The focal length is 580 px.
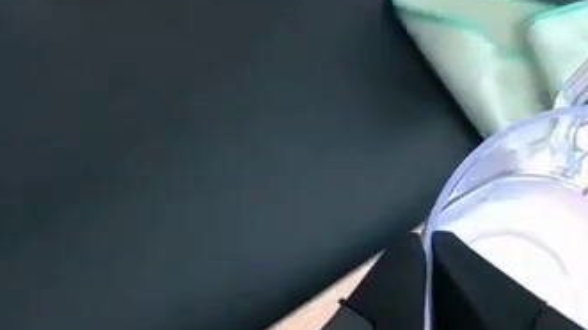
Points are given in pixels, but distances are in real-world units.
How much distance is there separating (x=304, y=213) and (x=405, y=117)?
0.303ft

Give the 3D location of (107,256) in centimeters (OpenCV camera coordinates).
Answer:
(-9.8, 4.9, 32.1)

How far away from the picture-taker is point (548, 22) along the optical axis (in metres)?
0.39

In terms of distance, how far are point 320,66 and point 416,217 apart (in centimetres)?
11.3

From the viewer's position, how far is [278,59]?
0.36 meters

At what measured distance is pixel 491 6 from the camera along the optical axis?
0.39m

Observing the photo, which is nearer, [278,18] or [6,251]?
[6,251]

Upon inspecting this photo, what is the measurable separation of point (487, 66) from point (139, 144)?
220 millimetres

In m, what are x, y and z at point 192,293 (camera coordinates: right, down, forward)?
(-0.054, 0.070, 0.322)

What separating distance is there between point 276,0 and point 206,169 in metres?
0.12

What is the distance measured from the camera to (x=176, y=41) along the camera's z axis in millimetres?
355

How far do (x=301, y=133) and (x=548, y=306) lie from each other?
0.943ft

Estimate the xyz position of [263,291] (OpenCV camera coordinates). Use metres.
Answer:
(-0.016, 0.071, 0.328)

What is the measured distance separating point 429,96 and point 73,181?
0.721 feet

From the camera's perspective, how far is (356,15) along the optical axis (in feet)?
1.25

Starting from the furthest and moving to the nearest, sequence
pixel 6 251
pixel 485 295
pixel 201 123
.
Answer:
pixel 201 123, pixel 6 251, pixel 485 295

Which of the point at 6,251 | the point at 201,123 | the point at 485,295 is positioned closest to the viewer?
the point at 485,295

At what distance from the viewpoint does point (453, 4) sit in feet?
1.25

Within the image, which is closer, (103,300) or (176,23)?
(103,300)

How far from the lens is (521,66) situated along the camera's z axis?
1.236 ft

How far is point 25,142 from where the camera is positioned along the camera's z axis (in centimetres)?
32.8

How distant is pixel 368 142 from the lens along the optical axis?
1.179 ft

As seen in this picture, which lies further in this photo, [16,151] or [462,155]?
[462,155]
